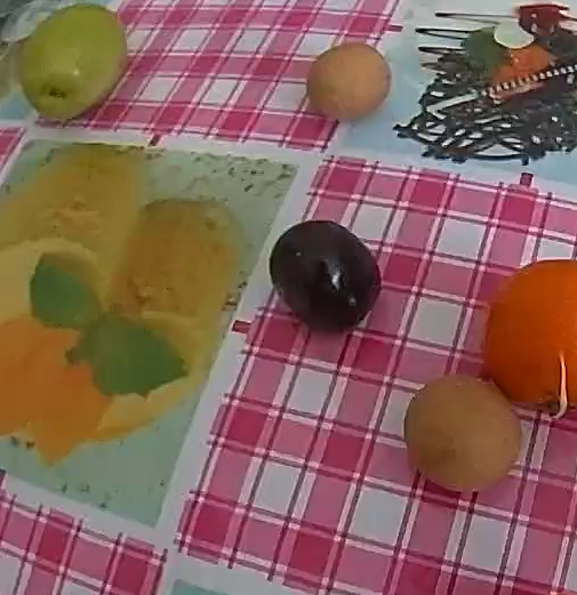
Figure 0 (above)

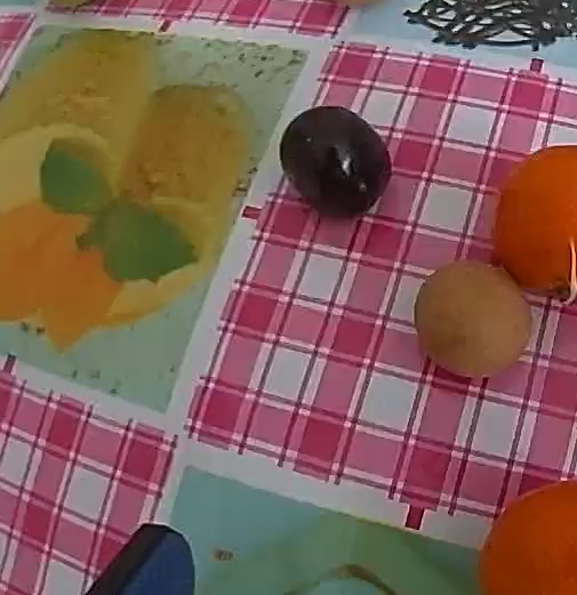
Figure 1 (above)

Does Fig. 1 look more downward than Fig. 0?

Yes

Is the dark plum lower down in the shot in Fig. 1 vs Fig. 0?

No

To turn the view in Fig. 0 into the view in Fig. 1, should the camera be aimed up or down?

Down

